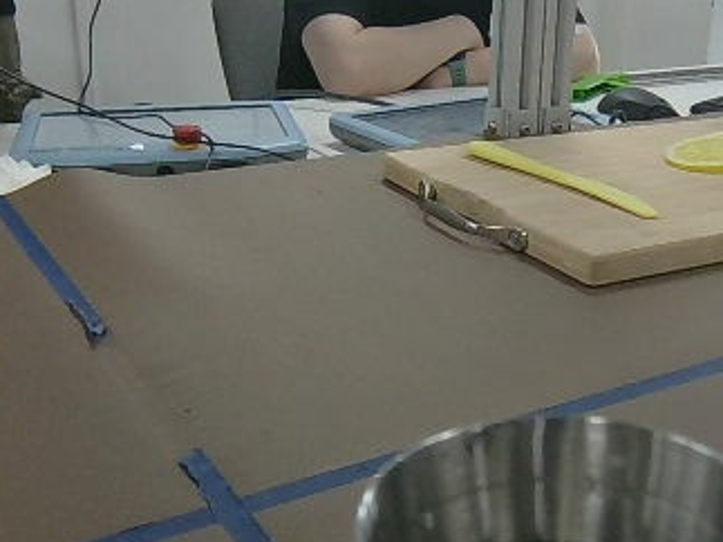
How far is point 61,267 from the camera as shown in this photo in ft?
1.84

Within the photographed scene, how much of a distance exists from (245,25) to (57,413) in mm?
1512

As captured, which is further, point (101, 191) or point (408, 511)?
point (101, 191)

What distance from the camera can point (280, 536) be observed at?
1.080 ft

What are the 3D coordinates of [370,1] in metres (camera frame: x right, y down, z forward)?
(0.015, -0.394, 1.541)

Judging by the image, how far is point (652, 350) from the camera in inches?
17.91

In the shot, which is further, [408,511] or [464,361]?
[464,361]

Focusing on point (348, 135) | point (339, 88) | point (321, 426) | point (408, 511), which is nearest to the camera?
point (408, 511)

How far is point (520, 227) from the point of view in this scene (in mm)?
571

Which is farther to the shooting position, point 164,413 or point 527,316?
point 527,316

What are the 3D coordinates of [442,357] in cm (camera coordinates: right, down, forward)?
(3.5, 3.8, 45.3)

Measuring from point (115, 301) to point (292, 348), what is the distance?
0.10 m

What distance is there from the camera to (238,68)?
1.87 m

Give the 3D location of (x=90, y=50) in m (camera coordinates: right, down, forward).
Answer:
(-0.629, -0.516, 2.542)

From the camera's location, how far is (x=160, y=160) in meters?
1.07

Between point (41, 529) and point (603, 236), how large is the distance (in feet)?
1.07

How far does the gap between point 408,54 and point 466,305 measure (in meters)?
1.03

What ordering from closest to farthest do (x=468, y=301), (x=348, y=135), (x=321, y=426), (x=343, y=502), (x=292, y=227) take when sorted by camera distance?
(x=343, y=502)
(x=321, y=426)
(x=468, y=301)
(x=292, y=227)
(x=348, y=135)

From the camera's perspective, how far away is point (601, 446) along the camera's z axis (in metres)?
0.20

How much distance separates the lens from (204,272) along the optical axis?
0.55 meters

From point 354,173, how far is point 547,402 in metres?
0.35

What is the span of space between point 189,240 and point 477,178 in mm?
184

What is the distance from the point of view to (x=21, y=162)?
3.167 feet
